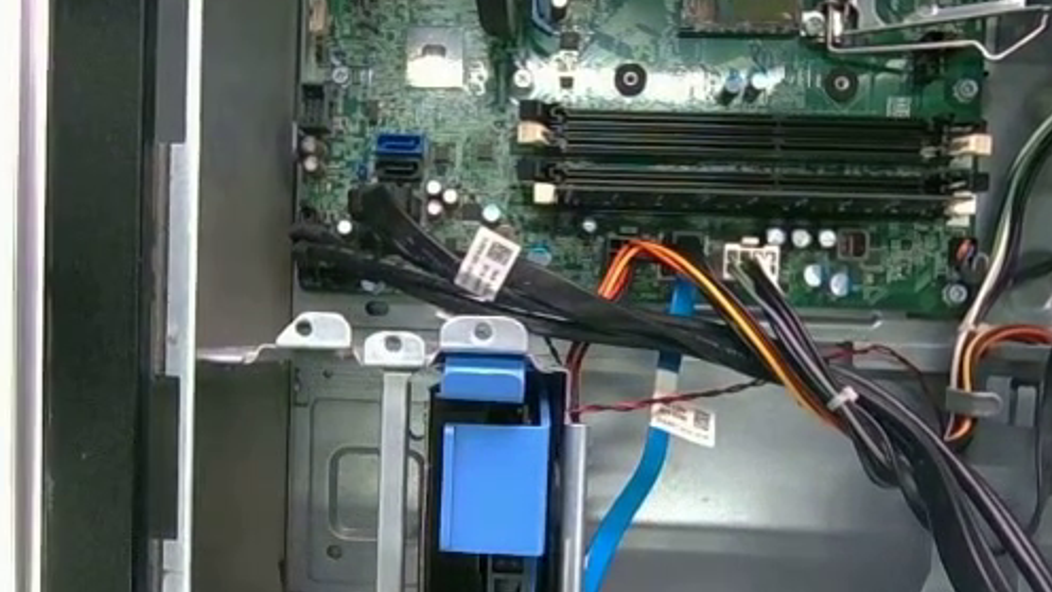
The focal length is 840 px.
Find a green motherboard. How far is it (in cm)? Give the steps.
Location: (664, 83)
Edge pixels: (302, 62), (980, 83)
Size in pixels = sqrt((980 - 302)**2 + (83 - 62)**2) = 678 px
Real size ~ 24.4 cm
Depth = focal length * real size / size in pixels = 840 * 24.4 / 678 = 30.2 cm
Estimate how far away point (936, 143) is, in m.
0.290
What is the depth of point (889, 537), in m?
0.323
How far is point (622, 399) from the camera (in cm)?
31.8
